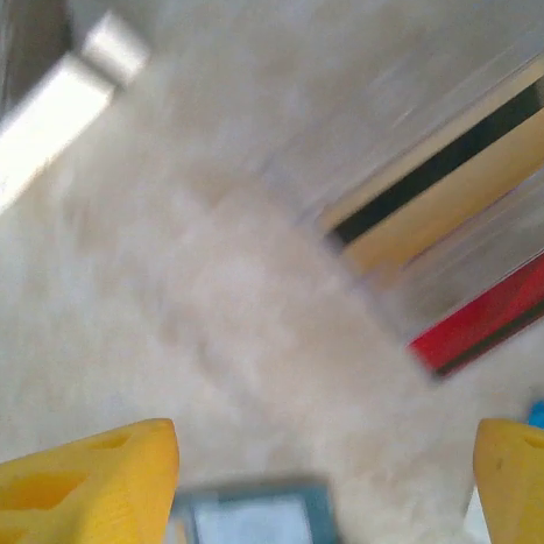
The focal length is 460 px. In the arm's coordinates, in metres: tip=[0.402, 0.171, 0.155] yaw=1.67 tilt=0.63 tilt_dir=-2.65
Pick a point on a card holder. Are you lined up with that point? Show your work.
Card holder: at (254, 515)
Going straight down, the gripper lands at: (400, 374)
Gap right in the picture ≈ -0.074 m
Gap up in the picture ≈ -0.070 m
Picture right, in the arm's axes = (cos(yaw), sin(yaw)) = (cos(1.67), sin(1.67)) = (-0.099, 0.995)
Picture up, in the arm's axes = (-sin(yaw), cos(yaw)) = (-0.995, -0.099)
Move = gap right * picture right + gap up * picture up = -0.074 * (-0.099, 0.995) + (-0.070) * (-0.995, -0.099) = (0.077, -0.067) m
Target = tip + move = (0.402, 0.171) + (0.077, -0.067) = (0.479, 0.104) m
Distance to move = sqrt(0.077^2 + (-0.067)^2) = 0.102 m
Lined up (within 0.02 m)? 0.102 >= 0.02, so no
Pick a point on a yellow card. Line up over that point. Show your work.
Yellow card: at (463, 183)
Going straight down, the gripper lands at: (400, 374)
Gap right in the picture ≈ 0.030 m
Gap up in the picture ≈ 0.072 m
Picture right, in the arm's axes = (cos(yaw), sin(yaw)) = (cos(1.67), sin(1.67)) = (-0.099, 0.995)
Picture up, in the arm's axes = (-sin(yaw), cos(yaw)) = (-0.995, -0.099)
Move = gap right * picture right + gap up * picture up = 0.030 * (-0.099, 0.995) + 0.072 * (-0.995, -0.099) = (-0.075, 0.023) m
Target = tip + move = (0.402, 0.171) + (-0.075, 0.023) = (0.327, 0.194) m
Distance to move = sqrt((-0.075)^2 + 0.023^2) = 0.078 m
Lined up before the move (within 0.02 m)? 0.078 >= 0.02, so no
